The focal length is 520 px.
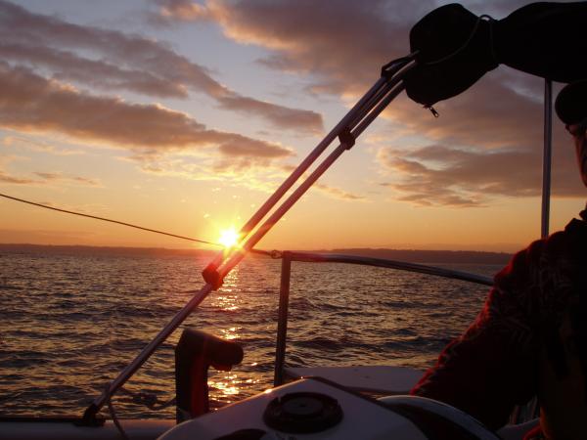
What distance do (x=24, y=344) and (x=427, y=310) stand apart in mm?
17765

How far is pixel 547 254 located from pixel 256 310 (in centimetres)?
2446

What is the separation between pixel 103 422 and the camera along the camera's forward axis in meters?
2.74

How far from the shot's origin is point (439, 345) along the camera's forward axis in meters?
13.4

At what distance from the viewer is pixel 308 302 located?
25984mm

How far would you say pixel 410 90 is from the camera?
2629 millimetres

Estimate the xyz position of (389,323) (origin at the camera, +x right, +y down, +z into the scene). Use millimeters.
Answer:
(3554, 3806, 19234)

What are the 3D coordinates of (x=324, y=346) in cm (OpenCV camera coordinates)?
(75, 308, 1267)

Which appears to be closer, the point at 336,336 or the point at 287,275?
the point at 287,275

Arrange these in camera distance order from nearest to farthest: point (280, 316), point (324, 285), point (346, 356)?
point (280, 316)
point (346, 356)
point (324, 285)

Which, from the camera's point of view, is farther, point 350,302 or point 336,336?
point 350,302

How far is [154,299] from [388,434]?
94.9ft

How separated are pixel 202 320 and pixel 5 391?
39.9 ft

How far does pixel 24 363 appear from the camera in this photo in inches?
424

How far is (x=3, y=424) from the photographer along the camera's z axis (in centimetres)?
270

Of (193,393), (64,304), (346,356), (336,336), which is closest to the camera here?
(193,393)

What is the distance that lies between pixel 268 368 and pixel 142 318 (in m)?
11.2

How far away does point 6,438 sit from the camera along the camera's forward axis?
8.51 feet

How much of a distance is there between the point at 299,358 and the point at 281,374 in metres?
8.76

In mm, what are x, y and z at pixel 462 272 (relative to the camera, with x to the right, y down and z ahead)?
(827, 257, 2557)

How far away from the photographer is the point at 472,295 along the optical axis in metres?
38.0

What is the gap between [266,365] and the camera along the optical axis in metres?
10.9

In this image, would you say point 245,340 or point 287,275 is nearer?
point 287,275
